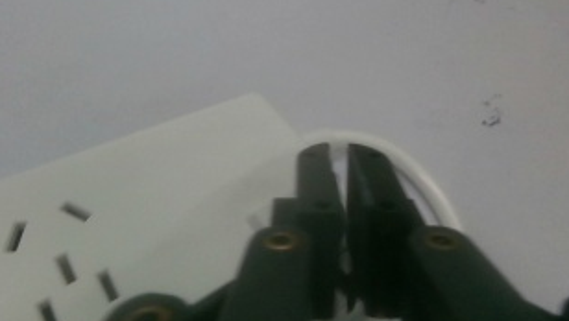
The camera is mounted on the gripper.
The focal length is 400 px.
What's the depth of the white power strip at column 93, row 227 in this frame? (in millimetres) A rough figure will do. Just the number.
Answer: 104
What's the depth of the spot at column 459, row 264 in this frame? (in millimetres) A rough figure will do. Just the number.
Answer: 64
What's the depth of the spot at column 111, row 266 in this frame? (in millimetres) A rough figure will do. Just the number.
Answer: 98
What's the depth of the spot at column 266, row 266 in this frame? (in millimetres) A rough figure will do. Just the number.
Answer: 64
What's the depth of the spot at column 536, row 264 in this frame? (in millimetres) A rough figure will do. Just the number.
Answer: 142
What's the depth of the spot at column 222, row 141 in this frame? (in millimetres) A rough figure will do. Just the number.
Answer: 128
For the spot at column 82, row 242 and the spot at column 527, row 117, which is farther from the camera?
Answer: spot at column 527, row 117
